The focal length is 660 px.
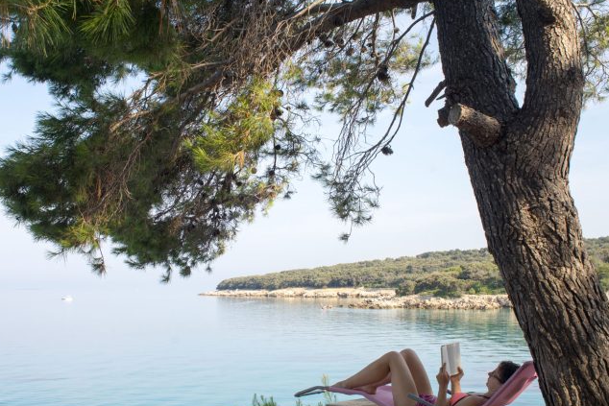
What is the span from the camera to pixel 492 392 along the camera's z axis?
4159mm

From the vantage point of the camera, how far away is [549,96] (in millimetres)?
3783

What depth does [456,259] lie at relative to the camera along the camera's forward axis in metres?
40.5

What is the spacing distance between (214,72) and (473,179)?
1874 mm

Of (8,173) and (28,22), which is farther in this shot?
(8,173)

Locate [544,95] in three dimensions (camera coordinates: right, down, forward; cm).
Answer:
(133, -60, 379)

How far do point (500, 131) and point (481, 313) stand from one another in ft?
75.8

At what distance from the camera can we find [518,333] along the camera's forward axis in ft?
62.5

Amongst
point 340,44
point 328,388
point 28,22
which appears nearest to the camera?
point 28,22

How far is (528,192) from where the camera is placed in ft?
12.1

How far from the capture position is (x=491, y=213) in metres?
3.76

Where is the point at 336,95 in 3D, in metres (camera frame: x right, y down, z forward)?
(0.31, -1.07, 6.62)

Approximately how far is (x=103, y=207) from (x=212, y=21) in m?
1.56

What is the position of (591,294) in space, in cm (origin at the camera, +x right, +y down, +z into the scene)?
(151, 48, 358)

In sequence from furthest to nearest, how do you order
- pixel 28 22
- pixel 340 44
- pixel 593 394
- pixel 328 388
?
pixel 340 44 > pixel 328 388 > pixel 593 394 > pixel 28 22

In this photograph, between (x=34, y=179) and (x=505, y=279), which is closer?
(x=505, y=279)

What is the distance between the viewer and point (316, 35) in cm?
474

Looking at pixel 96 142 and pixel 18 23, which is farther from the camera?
pixel 96 142

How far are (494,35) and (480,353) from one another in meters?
11.7

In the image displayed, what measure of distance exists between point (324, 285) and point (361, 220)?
38.9 meters

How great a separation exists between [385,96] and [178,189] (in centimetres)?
229

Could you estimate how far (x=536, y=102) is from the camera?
3.79 metres

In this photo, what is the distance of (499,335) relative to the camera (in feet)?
59.7
